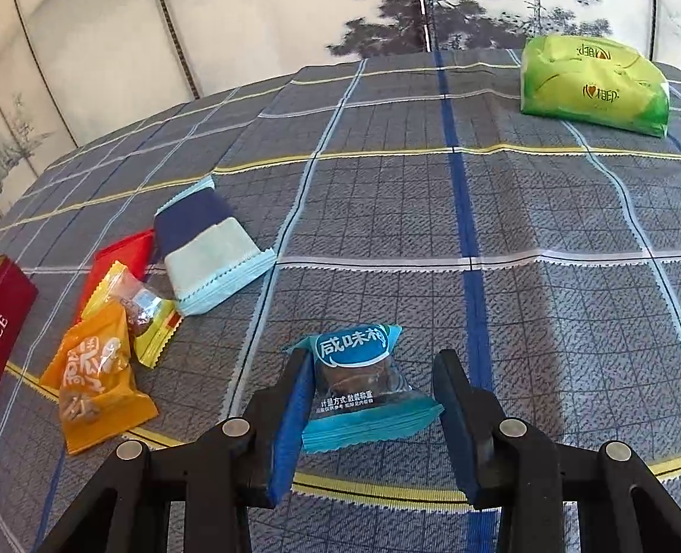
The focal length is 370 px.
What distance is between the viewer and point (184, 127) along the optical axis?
1.450 feet

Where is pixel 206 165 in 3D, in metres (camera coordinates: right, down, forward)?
(-0.130, -0.104, 0.323)

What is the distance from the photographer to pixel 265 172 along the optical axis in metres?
0.28

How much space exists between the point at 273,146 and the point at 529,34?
53.2 cm

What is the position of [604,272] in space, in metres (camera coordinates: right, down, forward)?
(0.128, -0.001, 0.144)

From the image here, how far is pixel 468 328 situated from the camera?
0.15m

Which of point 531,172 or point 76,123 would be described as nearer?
point 531,172

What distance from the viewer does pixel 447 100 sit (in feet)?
0.99

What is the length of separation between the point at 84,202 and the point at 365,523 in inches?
18.09

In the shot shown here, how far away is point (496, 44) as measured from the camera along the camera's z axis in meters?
0.51

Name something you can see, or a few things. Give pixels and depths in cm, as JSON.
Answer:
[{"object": "light blue snack packet", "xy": [364, 389], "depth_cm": 10.6}, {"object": "green tissue pack", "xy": [596, 86], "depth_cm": 20.4}, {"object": "yellow packet", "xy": [145, 318], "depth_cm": 17.4}, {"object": "orange packet", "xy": [91, 383], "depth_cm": 14.2}]

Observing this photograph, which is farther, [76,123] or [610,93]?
[76,123]

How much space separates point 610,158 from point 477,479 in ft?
0.81

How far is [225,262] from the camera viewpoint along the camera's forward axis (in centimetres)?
19.2

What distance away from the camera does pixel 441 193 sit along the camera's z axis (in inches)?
8.29

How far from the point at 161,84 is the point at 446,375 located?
2.798 feet

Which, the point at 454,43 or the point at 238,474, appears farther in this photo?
the point at 454,43

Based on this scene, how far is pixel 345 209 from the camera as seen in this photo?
221 mm
